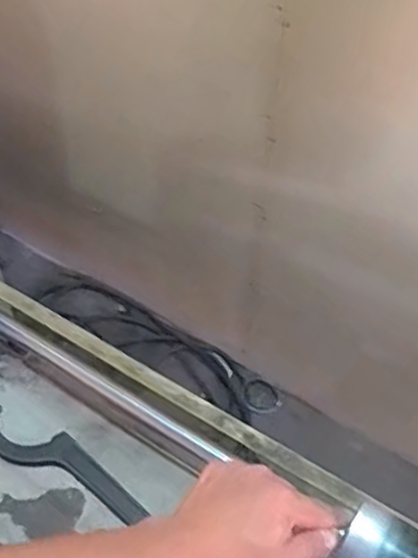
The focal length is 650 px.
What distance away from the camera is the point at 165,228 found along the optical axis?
63.91 inches

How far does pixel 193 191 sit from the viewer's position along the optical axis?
4.995ft

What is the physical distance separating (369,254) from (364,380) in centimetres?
32.8

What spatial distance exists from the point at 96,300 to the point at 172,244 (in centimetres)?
32.6

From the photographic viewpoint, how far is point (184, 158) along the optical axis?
1.521 m

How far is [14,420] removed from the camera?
855mm

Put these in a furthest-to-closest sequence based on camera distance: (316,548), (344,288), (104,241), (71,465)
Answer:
1. (104,241)
2. (344,288)
3. (71,465)
4. (316,548)

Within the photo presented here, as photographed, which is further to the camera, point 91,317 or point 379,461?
point 91,317

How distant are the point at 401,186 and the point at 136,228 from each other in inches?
26.93

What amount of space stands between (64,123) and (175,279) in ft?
1.573

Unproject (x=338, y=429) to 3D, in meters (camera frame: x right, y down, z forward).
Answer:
(0.313, 0.362, 1.631)

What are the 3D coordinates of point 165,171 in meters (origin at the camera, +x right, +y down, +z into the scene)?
(-0.106, -0.260, 1.555)

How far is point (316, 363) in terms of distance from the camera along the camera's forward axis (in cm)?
161.7

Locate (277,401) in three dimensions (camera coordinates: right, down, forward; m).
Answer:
(0.167, 0.297, 1.632)

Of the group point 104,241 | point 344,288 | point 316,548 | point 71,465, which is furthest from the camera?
point 104,241

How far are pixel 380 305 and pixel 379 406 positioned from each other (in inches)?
9.94

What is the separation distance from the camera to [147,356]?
68.46 inches

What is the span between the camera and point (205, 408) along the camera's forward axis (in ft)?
2.882

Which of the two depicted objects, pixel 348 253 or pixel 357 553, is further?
pixel 348 253

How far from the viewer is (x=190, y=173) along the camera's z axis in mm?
1514

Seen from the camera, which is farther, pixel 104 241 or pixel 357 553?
pixel 104 241

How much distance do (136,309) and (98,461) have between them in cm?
95.8

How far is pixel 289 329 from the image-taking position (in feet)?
5.242
